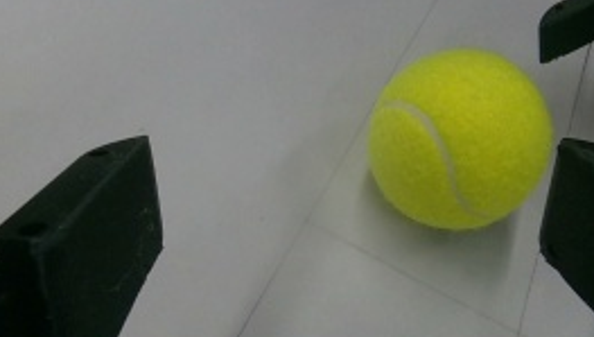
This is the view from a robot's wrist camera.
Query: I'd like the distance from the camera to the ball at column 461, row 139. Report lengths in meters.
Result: about 0.154 m
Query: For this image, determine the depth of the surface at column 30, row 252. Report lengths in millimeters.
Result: about 68 mm
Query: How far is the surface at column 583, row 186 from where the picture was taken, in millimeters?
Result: about 87 mm
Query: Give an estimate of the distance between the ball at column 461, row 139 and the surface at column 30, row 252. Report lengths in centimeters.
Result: about 12.6 cm
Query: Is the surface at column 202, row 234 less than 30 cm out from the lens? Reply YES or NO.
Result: YES
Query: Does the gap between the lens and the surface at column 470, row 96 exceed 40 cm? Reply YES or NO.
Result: NO
